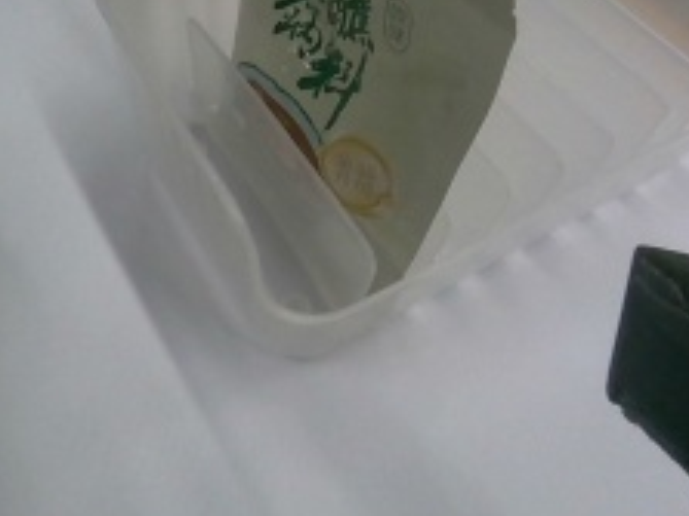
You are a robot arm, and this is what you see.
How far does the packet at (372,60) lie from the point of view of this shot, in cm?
19.7

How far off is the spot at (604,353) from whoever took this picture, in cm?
27.8

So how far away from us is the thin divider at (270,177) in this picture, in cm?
26.0

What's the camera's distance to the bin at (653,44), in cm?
28.1

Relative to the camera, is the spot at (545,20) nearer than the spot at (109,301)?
No.

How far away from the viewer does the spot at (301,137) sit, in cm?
22.8

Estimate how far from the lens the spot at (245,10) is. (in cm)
23.3

